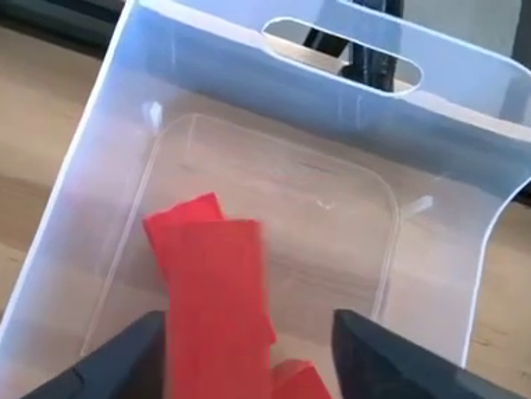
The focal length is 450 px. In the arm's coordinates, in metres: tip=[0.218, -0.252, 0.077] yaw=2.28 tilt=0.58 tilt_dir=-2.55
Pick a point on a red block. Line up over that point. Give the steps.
Red block: pixel (217, 313)
Spot straight below the gripper: (219, 339)
Gap right in the image: about -0.007 m
Gap up in the image: about 0.006 m
Image right, in the arm's axes = (cos(yaw), sin(yaw)) = (cos(2.28), sin(2.28)) = (-0.651, 0.759)
Image up, in the arm's axes = (-sin(yaw), cos(yaw)) = (-0.759, -0.651)
Move = gap right * image right + gap up * image up = -0.007 * (-0.651, 0.759) + 0.006 * (-0.759, -0.651) = (0.000, -0.009) m
Goal = tip + move = (0.218, -0.252) + (0.000, -0.009) = (0.218, -0.261) m
Length of the move = sqrt(0.000^2 + (-0.009)^2) = 0.009 m
Lined up to begin with (within 0.02 m)? 0.009 < 0.02, so yes
